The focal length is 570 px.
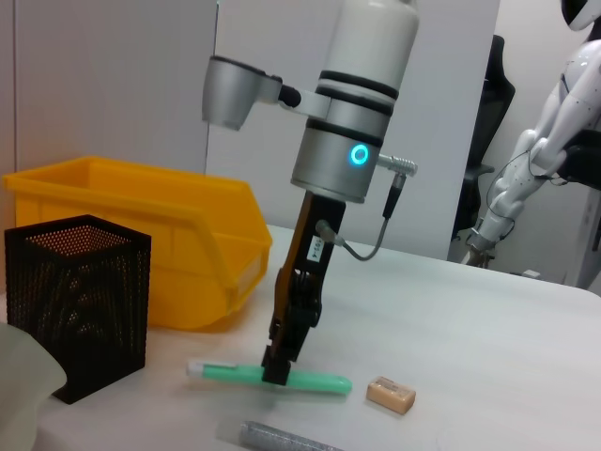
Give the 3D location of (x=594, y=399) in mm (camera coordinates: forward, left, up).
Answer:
(496, -258, -148)

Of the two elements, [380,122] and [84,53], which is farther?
[84,53]

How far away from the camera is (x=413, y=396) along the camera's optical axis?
444 mm

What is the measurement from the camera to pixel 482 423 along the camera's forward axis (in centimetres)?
43.9

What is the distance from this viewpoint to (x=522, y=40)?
2.447 meters

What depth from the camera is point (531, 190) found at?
6.119 feet

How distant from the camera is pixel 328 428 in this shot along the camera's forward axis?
409 millimetres

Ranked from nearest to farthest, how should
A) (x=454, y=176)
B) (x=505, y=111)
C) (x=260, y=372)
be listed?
(x=260, y=372) → (x=454, y=176) → (x=505, y=111)

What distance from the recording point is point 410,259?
809mm

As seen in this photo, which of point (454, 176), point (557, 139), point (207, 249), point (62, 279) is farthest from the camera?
point (557, 139)

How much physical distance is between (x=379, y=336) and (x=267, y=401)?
0.168 metres

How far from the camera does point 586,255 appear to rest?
194.1cm

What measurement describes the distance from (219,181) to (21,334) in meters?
0.273

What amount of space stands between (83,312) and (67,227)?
0.085m

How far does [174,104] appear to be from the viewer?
31.39 inches

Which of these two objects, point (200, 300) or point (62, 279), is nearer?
point (62, 279)

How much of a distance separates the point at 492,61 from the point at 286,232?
188.2 cm

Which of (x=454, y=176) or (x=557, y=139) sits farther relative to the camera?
(x=557, y=139)

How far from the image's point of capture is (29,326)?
0.403 metres

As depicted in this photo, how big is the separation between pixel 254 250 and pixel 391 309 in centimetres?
16.5

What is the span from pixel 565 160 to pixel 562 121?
0.136m

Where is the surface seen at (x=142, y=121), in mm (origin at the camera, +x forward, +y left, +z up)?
(730, 193, 135)

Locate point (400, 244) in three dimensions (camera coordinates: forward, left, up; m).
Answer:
(0.883, -0.164, -0.026)
